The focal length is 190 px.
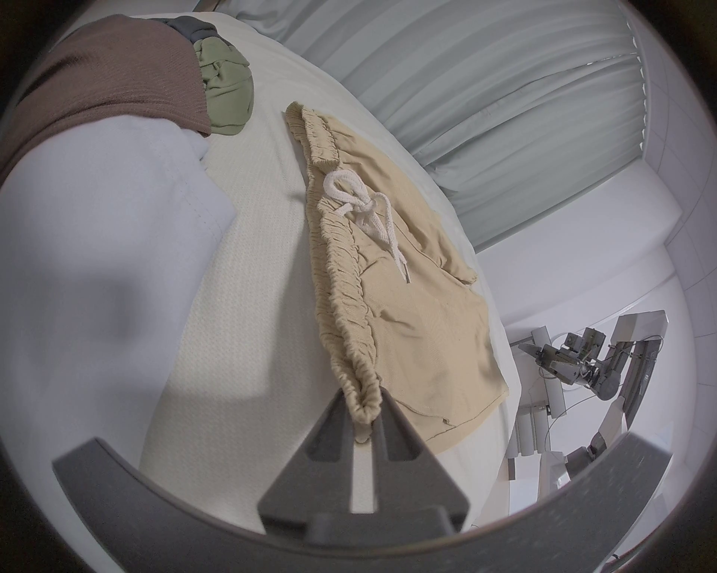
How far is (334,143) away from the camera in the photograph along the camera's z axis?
17.1 centimetres

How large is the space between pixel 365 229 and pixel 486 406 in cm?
30.8

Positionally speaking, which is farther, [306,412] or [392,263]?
[392,263]

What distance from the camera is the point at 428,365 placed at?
0.482 feet

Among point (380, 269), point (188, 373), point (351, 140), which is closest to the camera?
point (188, 373)

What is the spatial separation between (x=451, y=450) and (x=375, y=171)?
30.5 centimetres

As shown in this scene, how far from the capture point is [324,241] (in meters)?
0.124

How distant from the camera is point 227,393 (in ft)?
0.212

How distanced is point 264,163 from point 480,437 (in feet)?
1.405

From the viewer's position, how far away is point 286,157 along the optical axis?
15.1 cm

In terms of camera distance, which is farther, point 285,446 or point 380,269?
point 380,269

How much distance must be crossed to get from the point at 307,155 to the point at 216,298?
0.504ft

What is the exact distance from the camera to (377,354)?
0.352ft

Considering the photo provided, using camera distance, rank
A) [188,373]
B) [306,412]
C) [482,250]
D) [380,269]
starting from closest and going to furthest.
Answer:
[188,373], [306,412], [380,269], [482,250]

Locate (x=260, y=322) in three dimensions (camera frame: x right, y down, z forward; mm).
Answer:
(-48, 17, 88)

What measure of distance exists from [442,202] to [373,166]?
2.961 feet

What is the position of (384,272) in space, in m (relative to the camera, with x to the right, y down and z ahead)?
(0.019, -0.011, 0.141)

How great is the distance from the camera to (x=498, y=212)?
1498mm

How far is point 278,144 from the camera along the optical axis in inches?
5.96

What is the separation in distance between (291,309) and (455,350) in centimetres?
20.3

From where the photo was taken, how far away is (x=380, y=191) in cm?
18.7

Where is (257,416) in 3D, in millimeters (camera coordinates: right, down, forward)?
(-43, 55, 68)

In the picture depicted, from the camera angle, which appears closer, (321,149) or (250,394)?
(250,394)
